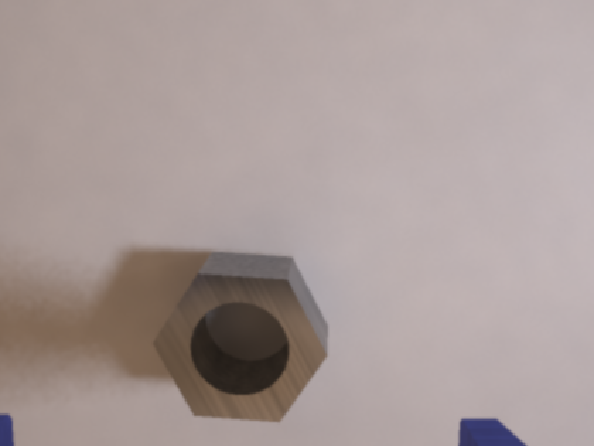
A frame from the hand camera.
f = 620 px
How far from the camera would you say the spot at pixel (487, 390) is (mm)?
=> 149mm
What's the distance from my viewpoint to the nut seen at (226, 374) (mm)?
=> 141mm
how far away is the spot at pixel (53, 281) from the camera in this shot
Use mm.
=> 148mm
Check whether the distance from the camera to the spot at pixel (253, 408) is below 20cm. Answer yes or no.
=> Yes
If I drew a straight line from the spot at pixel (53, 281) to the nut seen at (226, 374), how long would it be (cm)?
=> 4.7cm
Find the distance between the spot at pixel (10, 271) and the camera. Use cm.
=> 14.8cm
